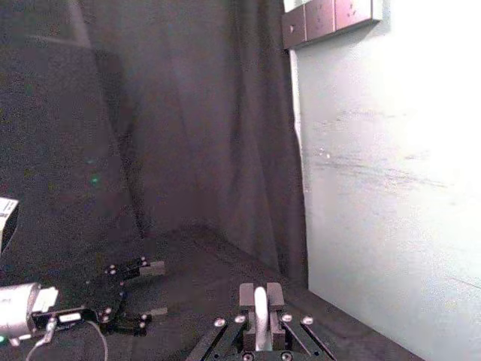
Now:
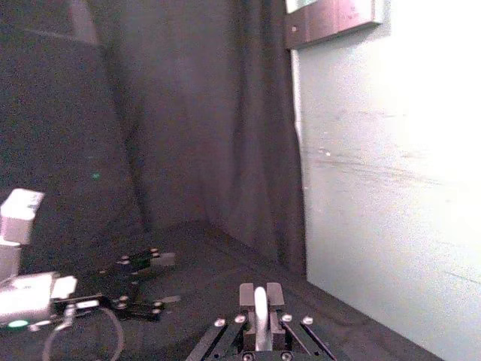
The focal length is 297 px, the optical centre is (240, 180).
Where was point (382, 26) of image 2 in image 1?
[381, 23]
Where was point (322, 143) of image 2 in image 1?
[322, 145]
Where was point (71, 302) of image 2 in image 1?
[53, 316]
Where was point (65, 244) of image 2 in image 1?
[59, 250]
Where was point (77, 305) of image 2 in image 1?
[59, 319]
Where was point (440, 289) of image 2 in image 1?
[447, 296]
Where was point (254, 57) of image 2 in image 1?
[251, 58]
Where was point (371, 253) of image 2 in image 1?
[374, 258]
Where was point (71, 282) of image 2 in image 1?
[52, 294]
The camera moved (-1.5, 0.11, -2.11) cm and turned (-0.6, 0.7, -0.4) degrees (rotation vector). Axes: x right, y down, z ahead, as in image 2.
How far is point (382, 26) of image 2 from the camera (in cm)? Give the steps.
Same point in image 1: (381, 23)
Lens distortion: small
Without the rotation = (381, 23) rotated by (0.6, -0.7, 0.4) degrees = (378, 21)
Disparity in y = 21 - 26 = -5 px, too small to triangulate
Depth: about 64.0 cm
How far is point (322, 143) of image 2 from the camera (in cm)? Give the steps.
Same point in image 1: (322, 145)
Lens distortion: small
Without the rotation = (322, 145) rotated by (0.6, -0.7, 0.4) degrees = (318, 143)
Disparity in x = 318 - 322 = -4 px, too small to triangulate
Depth: about 84.6 cm
